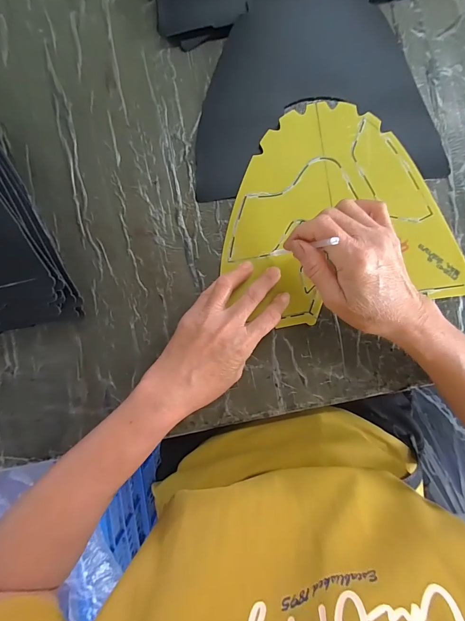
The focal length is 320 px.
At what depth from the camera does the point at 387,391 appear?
1.090ft

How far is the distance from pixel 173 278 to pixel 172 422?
14.2cm

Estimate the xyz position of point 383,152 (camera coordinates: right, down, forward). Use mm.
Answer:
(155, -161, 314)

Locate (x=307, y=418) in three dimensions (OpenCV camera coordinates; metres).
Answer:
(0.087, 0.123, 0.372)

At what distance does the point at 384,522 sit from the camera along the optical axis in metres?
0.24

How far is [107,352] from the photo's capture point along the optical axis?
346 mm

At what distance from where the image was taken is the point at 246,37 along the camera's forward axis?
0.31 meters

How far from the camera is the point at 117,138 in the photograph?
33.3 cm

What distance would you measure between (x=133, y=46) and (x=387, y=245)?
32.5cm

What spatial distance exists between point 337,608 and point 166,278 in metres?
0.28

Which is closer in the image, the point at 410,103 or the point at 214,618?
the point at 214,618

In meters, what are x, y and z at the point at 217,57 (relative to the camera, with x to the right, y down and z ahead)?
(-0.014, -0.260, 0.321)

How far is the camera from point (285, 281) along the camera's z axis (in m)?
0.33

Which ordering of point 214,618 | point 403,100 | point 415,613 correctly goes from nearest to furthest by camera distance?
point 415,613, point 214,618, point 403,100

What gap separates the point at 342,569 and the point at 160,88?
1.420 ft

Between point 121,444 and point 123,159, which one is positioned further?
point 123,159

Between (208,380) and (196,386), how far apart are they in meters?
0.01

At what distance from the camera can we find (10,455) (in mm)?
352

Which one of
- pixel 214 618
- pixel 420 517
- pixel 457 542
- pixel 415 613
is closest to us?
pixel 415 613

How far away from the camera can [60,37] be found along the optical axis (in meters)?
0.33

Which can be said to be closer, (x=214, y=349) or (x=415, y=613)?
(x=415, y=613)

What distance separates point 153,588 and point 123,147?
0.37 m

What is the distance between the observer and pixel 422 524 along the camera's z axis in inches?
9.28
